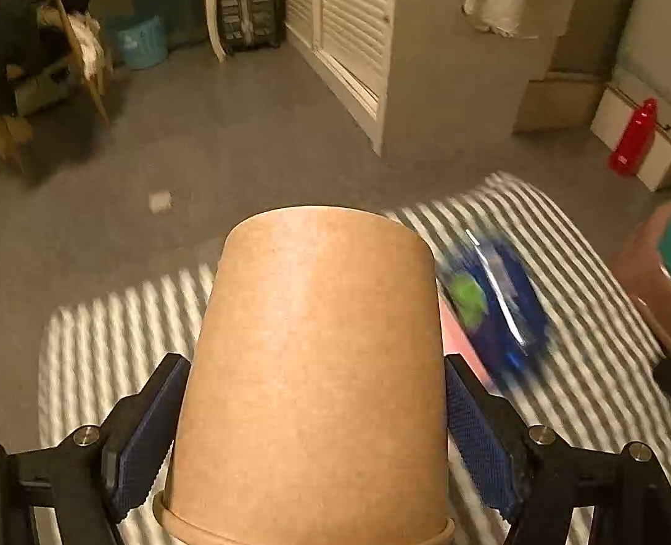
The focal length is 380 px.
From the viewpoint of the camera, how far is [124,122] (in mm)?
1415

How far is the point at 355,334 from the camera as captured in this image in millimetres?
85

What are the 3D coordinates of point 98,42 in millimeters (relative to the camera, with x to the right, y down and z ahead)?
(-1004, -989, 1174)

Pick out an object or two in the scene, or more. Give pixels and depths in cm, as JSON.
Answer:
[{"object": "checked table", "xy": [110, 349], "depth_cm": 29.1}, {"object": "brown paper cup", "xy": [313, 385], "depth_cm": 7.8}]

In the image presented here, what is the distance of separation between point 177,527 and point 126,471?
0.017 meters

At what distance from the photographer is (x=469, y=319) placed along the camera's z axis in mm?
272

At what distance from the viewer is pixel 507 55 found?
1029 millimetres

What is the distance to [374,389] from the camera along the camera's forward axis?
8.0 cm

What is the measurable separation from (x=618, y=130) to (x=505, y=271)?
169.2 centimetres

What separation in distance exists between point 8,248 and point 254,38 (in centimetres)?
159.4

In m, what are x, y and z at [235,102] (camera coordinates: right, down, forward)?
(-0.423, -0.734, 1.482)

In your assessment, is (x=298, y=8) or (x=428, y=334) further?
(x=298, y=8)

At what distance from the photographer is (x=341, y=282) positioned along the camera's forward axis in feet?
0.301

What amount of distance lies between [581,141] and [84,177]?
6.985 ft

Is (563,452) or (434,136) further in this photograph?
(434,136)

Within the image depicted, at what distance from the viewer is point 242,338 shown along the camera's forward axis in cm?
8.7

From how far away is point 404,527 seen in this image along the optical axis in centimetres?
6.6
